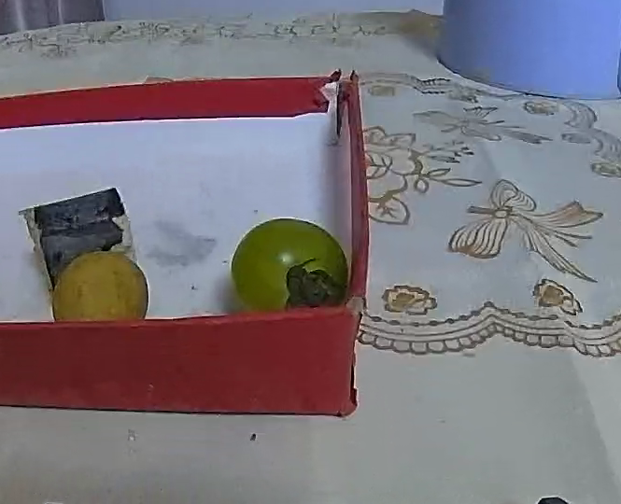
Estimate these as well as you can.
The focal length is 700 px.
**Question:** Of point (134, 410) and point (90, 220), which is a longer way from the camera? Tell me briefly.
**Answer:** Looks like point (90, 220).

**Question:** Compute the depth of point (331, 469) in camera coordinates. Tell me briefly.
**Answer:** Point (331, 469) sits about 16.6 cm away.

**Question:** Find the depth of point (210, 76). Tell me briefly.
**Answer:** About 46.6 cm.

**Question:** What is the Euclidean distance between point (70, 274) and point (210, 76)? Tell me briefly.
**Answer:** About 29.6 cm apart.

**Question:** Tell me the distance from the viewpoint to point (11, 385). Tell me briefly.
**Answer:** 17.8 cm from the camera.

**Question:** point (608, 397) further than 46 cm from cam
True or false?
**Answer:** false

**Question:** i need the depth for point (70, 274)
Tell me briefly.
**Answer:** It's roughly 19.8 cm from the lens.

